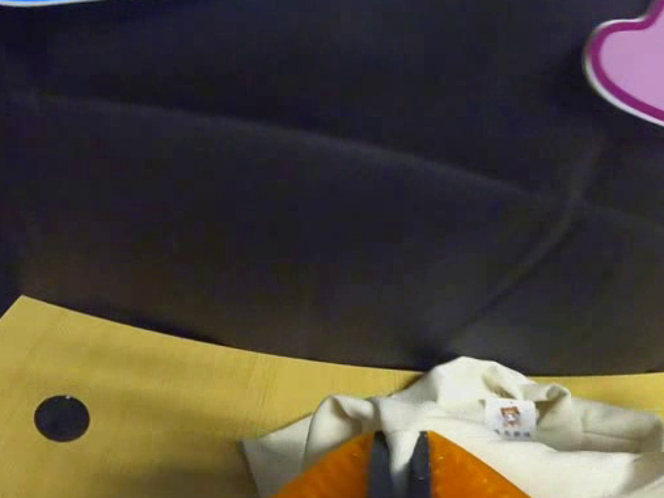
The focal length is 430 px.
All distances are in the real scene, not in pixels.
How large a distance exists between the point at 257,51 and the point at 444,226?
16.4 centimetres

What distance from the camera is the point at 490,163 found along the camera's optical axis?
22.3 centimetres

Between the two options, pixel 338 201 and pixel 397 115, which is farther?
pixel 338 201

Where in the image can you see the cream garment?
(613, 475)

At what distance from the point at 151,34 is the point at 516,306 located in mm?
335

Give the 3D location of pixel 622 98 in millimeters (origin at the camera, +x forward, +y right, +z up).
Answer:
(170, 151, 92)

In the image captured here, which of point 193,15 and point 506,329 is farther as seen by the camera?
point 506,329

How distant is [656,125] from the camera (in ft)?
0.60

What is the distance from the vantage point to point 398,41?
18.1cm

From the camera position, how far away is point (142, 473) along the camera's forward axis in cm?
26.3

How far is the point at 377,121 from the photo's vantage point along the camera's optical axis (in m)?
0.21

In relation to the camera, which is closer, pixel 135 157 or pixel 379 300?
pixel 135 157

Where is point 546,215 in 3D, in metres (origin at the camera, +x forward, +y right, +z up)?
(0.245, 0.138, 0.025)

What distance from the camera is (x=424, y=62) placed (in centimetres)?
18.7

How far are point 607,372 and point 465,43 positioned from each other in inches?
17.22

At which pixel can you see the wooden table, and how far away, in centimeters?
[115,442], 28.1 centimeters

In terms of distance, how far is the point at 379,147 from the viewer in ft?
0.73

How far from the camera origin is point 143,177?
0.828 ft

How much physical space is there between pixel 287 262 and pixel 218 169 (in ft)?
0.30
